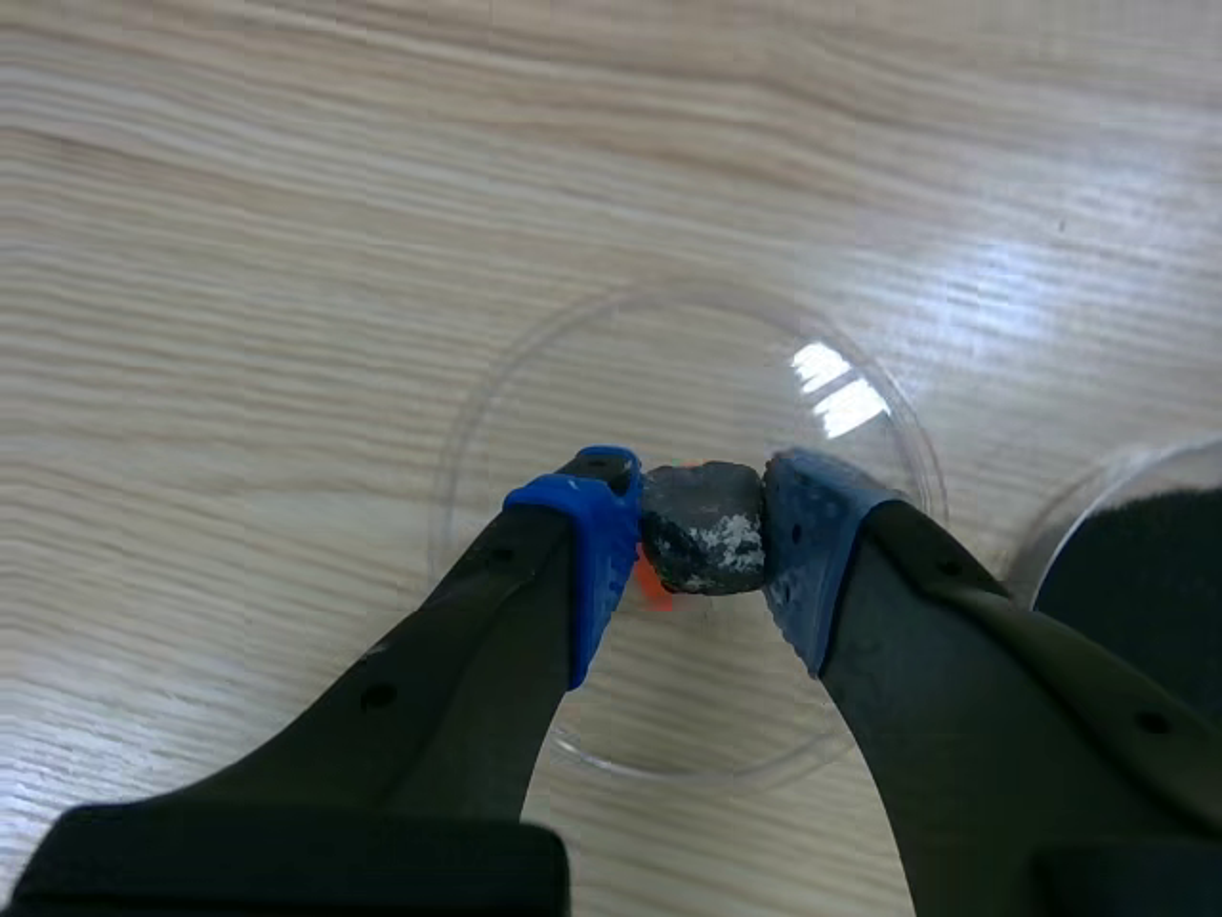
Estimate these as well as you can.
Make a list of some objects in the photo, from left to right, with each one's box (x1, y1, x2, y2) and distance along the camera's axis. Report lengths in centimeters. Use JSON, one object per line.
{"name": "clear plastic lid", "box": [430, 285, 945, 785], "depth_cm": 14.0}
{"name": "small orange object", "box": [632, 544, 674, 611], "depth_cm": 14.1}
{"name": "clear plastic lid", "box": [1004, 434, 1222, 608], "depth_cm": 13.7}

